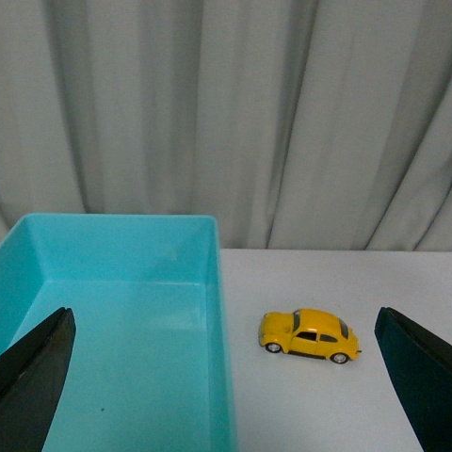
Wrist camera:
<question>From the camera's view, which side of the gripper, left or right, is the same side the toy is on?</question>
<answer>right</answer>
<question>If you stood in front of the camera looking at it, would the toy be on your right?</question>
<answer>no</answer>
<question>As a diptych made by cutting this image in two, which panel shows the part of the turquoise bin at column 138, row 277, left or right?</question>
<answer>left</answer>
